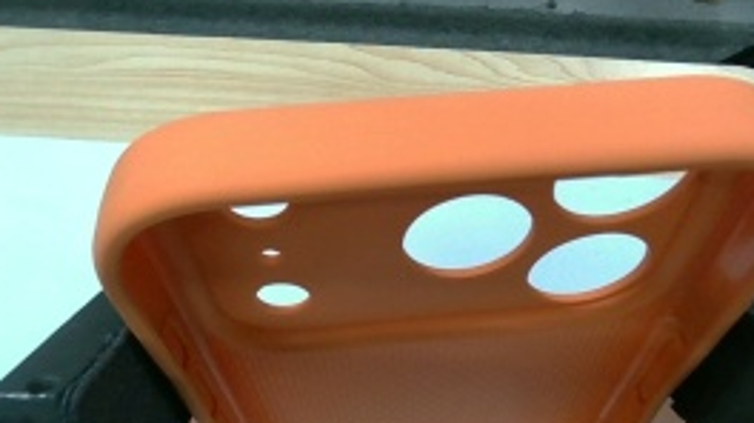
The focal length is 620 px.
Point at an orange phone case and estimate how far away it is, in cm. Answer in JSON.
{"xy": [421, 390], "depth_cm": 9.6}
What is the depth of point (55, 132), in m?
0.297
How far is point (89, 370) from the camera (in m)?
0.068
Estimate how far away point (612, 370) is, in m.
0.095
